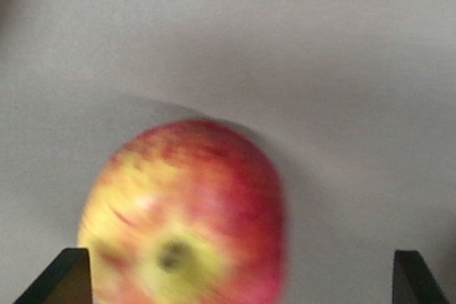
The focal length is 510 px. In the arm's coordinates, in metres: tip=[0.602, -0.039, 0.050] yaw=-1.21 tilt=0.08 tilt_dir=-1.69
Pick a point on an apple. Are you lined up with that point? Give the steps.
Apple: at (184, 233)
Where the gripper would land: (241, 278)
Error right in the picture ≈ -0.017 m
Error up in the picture ≈ 0.020 m
Picture right, in the arm's axes = (cos(yaw), sin(yaw)) = (cos(-1.21), sin(-1.21)) = (0.353, -0.936)
Picture up, in the arm's axes = (-sin(yaw), cos(yaw)) = (0.936, 0.353)
Move = error right × picture right + error up × picture up = -0.017 × (0.353, -0.936) + 0.020 × (0.936, 0.353) = (0.013, 0.023) m
Goal = tip + move = (0.602, -0.039) + (0.013, 0.023) = (0.615, -0.016) m
Distance to move = √(0.013² + 0.023²) = 0.026 m
Lined up (within 0.02 m)? 0.026 ≥ 0.02, so no
